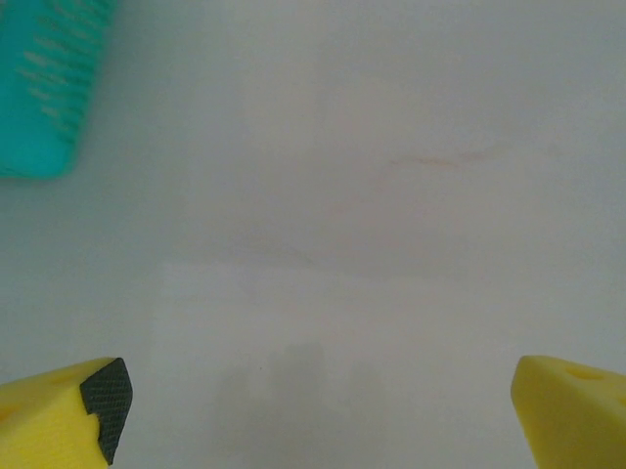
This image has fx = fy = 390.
Q: Which is farther away in this picture, point column 495, row 356 or the teal basket near column 44, row 88?
A: point column 495, row 356
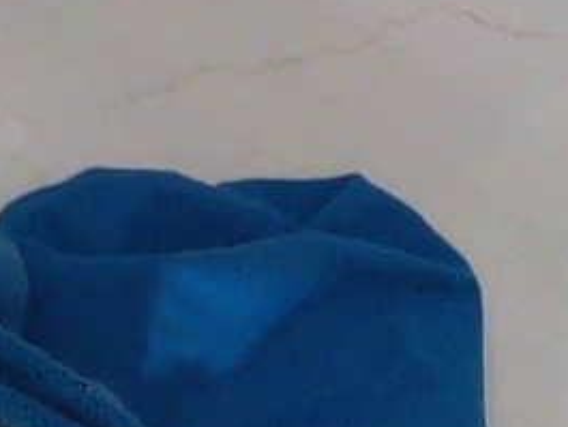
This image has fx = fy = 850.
Q: Which is farther away in this picture, point column 519, row 217 or the t-shirt near column 273, row 320?
A: point column 519, row 217
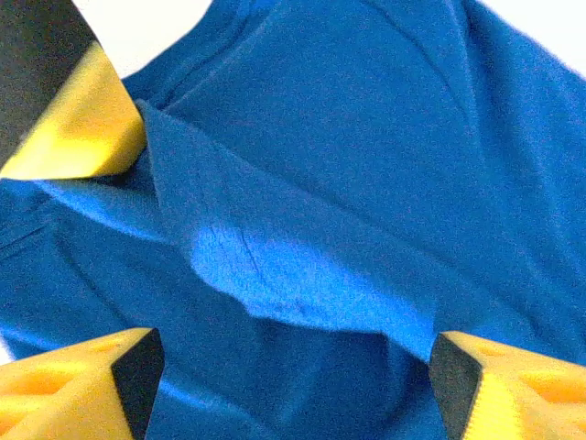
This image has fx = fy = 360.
Q: Which is farther away in this picture, point column 154, row 337 or point column 376, row 183?
A: point column 376, row 183
